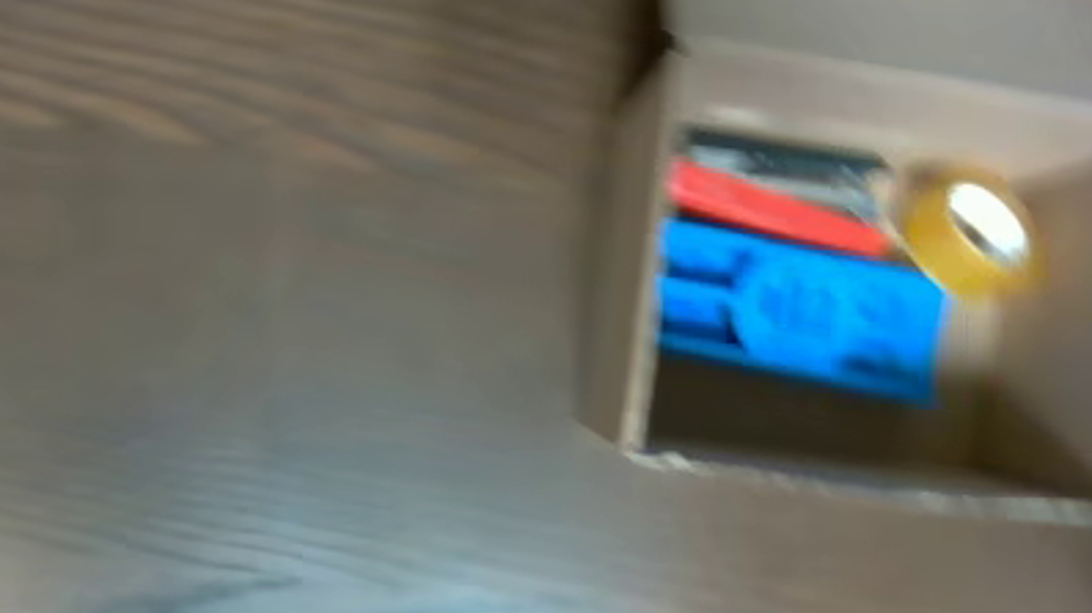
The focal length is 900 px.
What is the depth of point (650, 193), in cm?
30.9
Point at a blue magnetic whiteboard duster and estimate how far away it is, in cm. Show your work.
Position in the image: (788, 309)
Edge pixels: (786, 373), (812, 252)
Span in the image = sqrt((812 - 786)**2 + (373 - 252)**2) = 124 px
Physical span ~ 5.2 cm
Depth = focal length * physical span / span in the image = 900 * 5.2 / 124 = 37.7 cm
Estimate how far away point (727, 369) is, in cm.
39.8
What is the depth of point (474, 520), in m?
0.395
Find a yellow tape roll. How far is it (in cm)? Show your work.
Position in the image: (964, 221)
Edge pixels: (903, 233), (1032, 233)
Span in the image = 1032 - 903 = 129 px
Physical span ~ 5.4 cm
Depth = focal length * physical span / span in the image = 900 * 5.4 / 129 = 37.7 cm
